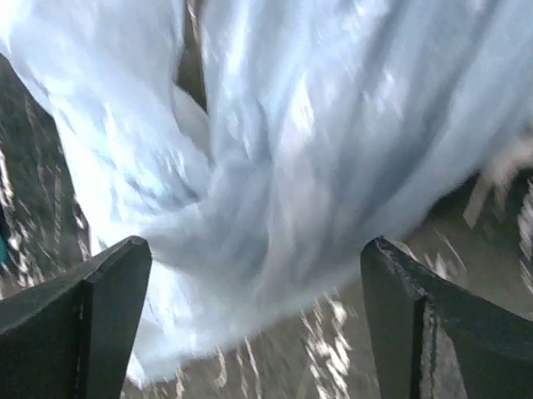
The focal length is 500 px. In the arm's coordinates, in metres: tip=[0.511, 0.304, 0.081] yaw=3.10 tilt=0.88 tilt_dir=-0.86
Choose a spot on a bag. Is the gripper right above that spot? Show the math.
Bag: pixel (295, 105)
Spot straight below the gripper: (261, 244)
Offset right in the picture ~ 0.009 m
Offset up in the picture ~ 0.042 m
Picture right, in the arm's axes = (cos(yaw), sin(yaw)) = (cos(3.10), sin(3.10)) = (-0.999, 0.042)
Picture up, in the arm's axes = (-sin(yaw), cos(yaw)) = (-0.042, -0.999)
Move = offset right * picture right + offset up * picture up = 0.009 * (-0.999, 0.042) + 0.042 * (-0.042, -0.999) = (-0.011, -0.042) m
Goal = tip + move = (0.511, 0.304) + (-0.011, -0.042) = (0.500, 0.262) m
Length of the move = sqrt((-0.011)**2 + (-0.042)**2) = 0.043 m
Lined up (within 0.02 m)? 0.043 >= 0.02, so no
